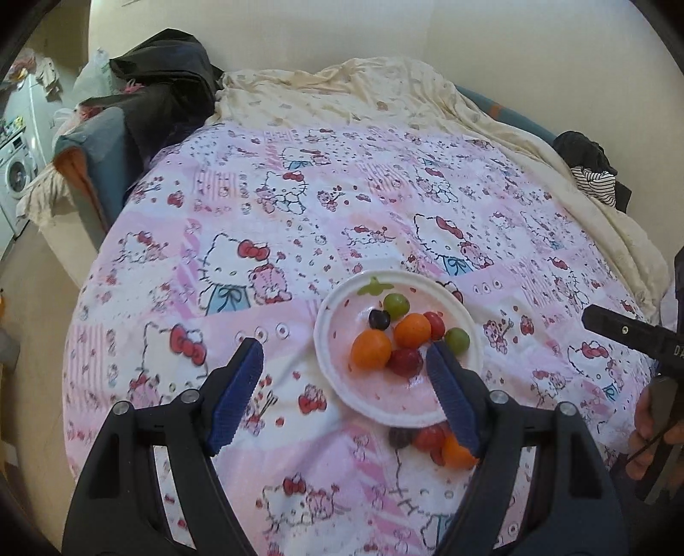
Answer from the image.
**Question:** Is the spot at pixel (258, 406) nearer than 0.11 metres to the camera or not?
**Answer:** no

**Question:** Is the spot at pixel (290, 492) nearer than 0.088 metres to the camera or not?
**Answer:** no

**Question:** Is the spot at pixel (236, 419) nearer than 0.1 metres to the camera or not?
**Answer:** yes

**Question:** Is the spot at pixel (283, 197) nearer than 0.9 metres to the camera or not?
**Answer:** yes

**Question:** Is the spot at pixel (193, 277) nearer than 0.5 metres to the camera or not?
**Answer:** yes

**Question:** Is the spot at pixel (344, 248) nearer than 0.72 metres to the camera or not?
**Answer:** yes

**Question:** camera to the spot at pixel (323, 334) distance pls
Report lengths in m.
**Answer:** 0.268

**Question:** Next, the distance between the spot at pixel (344, 248) and the spot at pixel (258, 406). Report lengths in m.
**Answer:** 0.231

